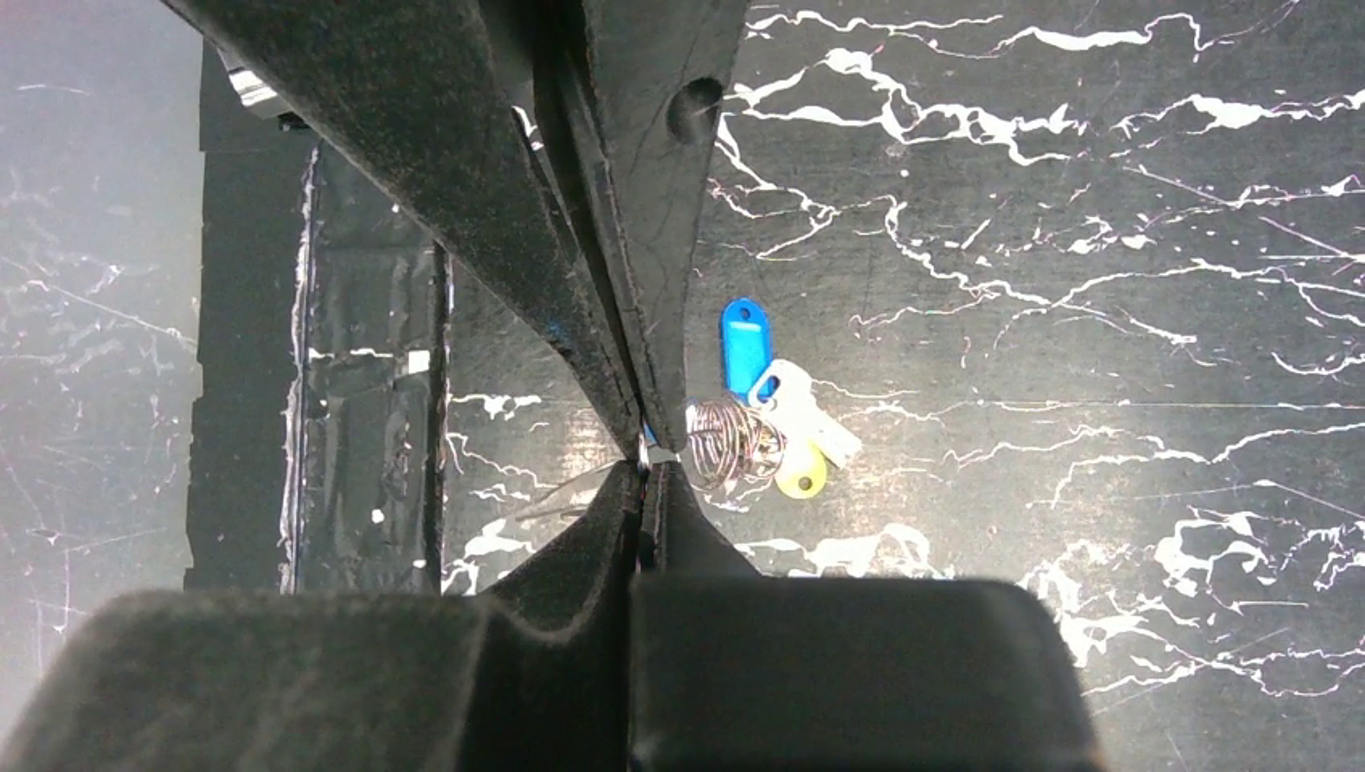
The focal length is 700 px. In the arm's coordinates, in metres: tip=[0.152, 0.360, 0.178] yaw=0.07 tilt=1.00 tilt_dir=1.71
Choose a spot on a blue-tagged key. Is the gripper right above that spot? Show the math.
Blue-tagged key: at (746, 336)
Going straight down, the gripper lands at: (701, 478)
Gap right in the picture ≈ 0.021 m
Gap up in the picture ≈ 0.061 m
Picture right, in the arm's axes = (cos(yaw), sin(yaw)) = (cos(0.07), sin(0.07)) = (0.998, 0.070)
Picture up, in the arm's axes = (-sin(yaw), cos(yaw)) = (-0.070, 0.998)
Move = gap right × picture right + gap up × picture up = 0.021 × (0.998, 0.070) + 0.061 × (-0.070, 0.998) = (0.017, 0.062) m
Goal = tip + move = (0.152, 0.360) + (0.017, 0.062) = (0.169, 0.422) m
Length of the move = √(0.017² + 0.062²) = 0.064 m
Lined up (within 0.02 m)? 0.064 ≥ 0.02, so no
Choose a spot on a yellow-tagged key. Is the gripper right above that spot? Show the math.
Yellow-tagged key: at (804, 470)
Going straight down, the gripper lands at: (701, 478)
Gap right in the picture ≈ 0.044 m
Gap up in the picture ≈ 0.003 m
Picture right, in the arm's axes = (cos(yaw), sin(yaw)) = (cos(0.07), sin(0.07)) = (0.998, 0.070)
Picture up, in the arm's axes = (-sin(yaw), cos(yaw)) = (-0.070, 0.998)
Move = gap right × picture right + gap up × picture up = 0.044 × (0.998, 0.070) + 0.003 × (-0.070, 0.998) = (0.044, 0.006) m
Goal = tip + move = (0.152, 0.360) + (0.044, 0.006) = (0.196, 0.366) m
Length of the move = √(0.044² + 0.006²) = 0.044 m
Lined up (within 0.02 m)? 0.044 ≥ 0.02, so no
